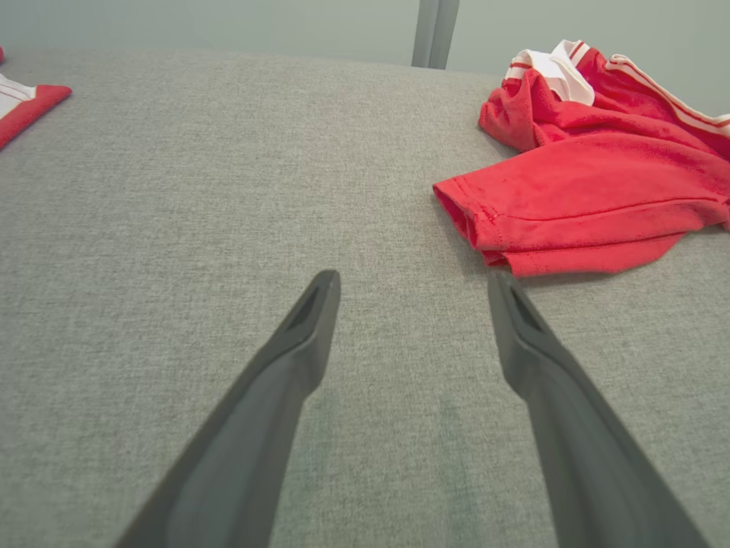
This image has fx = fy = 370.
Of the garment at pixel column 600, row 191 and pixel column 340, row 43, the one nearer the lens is the garment at pixel column 600, row 191.
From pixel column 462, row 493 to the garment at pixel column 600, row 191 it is 6.4 inches.
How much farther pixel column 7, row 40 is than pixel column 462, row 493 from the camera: 18.2 inches.
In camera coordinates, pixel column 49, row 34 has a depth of 23.3 inches.
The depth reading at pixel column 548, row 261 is 6.6 inches.
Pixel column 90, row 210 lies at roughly 7.5 inches from the camera.
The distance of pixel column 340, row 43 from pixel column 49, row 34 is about 18.0 inches.
